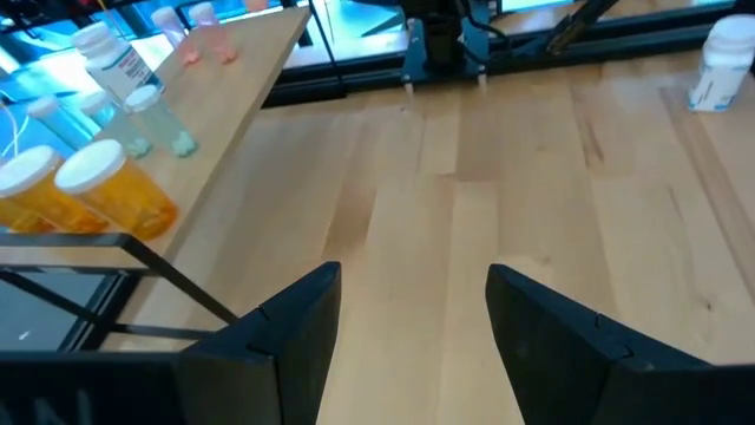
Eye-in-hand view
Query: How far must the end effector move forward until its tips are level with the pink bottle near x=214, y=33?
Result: about 37.9 cm
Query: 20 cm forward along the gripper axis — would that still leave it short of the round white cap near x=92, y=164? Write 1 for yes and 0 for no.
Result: 0
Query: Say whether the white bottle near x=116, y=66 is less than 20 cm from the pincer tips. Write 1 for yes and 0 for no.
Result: 0
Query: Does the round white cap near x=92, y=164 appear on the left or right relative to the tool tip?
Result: left
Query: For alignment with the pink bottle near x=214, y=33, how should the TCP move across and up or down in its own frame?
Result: 20.2 cm left; 10.3 cm up
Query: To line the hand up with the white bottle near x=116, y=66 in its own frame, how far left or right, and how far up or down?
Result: 28.7 cm left; 6.7 cm up
